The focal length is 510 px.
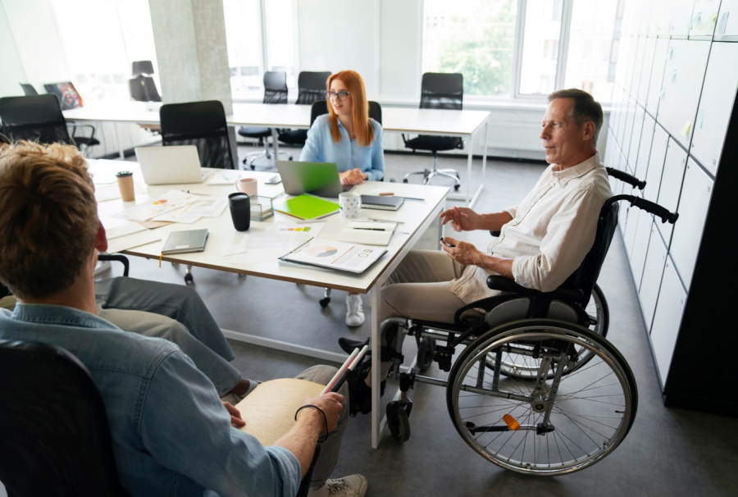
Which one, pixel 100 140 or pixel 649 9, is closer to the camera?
pixel 649 9

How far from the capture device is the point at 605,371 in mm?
2469

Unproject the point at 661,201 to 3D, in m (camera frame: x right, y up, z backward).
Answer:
(1.55, 0.25, -2.70)

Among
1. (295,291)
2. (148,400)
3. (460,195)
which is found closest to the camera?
(148,400)

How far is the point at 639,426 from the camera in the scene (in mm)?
2117

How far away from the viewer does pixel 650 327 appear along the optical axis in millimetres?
2621

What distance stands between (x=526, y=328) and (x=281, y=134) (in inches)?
173

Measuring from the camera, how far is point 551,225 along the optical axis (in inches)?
68.5

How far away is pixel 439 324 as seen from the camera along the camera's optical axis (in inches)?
74.6

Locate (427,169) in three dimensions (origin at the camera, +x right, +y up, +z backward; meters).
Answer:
(0.67, 0.90, -5.79)

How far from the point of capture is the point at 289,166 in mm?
2455

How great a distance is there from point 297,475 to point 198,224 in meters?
1.48

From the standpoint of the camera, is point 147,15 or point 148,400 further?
point 147,15

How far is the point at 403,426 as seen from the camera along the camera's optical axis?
1.96 meters

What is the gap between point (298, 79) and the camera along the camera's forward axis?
565 cm

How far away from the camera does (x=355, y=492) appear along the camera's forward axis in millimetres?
1771

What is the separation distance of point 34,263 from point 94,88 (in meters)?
7.76

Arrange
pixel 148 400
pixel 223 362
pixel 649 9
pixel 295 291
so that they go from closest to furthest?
pixel 148 400 < pixel 223 362 < pixel 295 291 < pixel 649 9

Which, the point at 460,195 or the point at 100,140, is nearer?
the point at 460,195

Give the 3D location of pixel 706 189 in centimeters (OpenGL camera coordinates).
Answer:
(133, 23, -201)

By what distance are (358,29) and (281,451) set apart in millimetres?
6458

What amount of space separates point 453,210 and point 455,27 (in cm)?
485

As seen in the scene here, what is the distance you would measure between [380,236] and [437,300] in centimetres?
35
